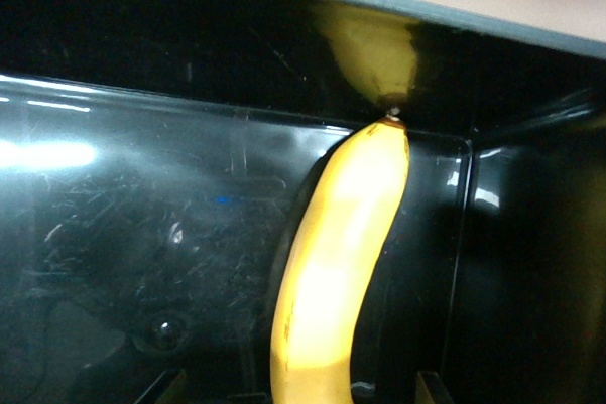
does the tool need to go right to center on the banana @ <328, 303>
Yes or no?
yes
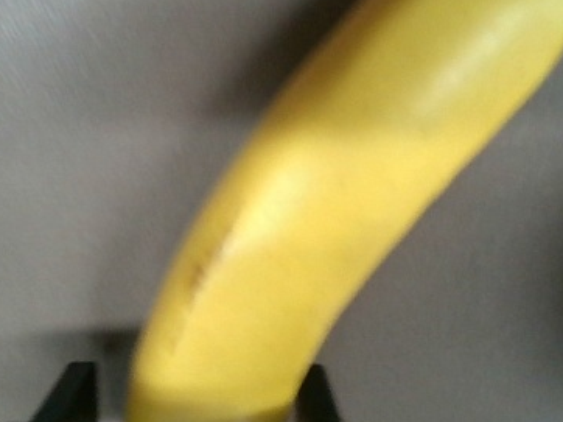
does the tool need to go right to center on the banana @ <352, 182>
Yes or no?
yes
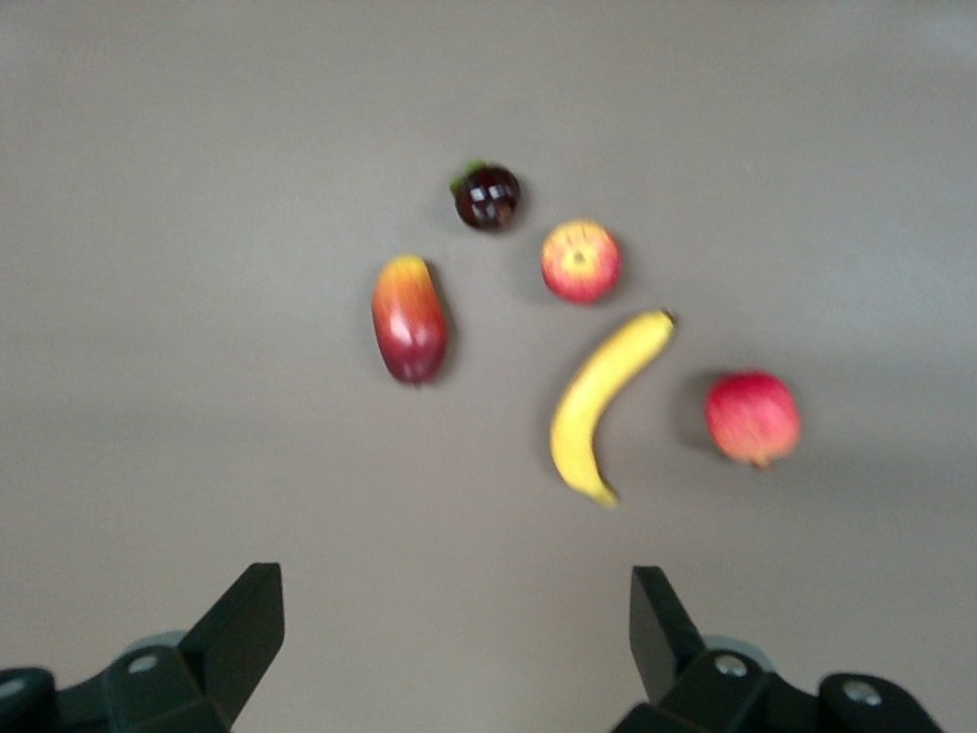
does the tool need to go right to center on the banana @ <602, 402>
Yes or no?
yes
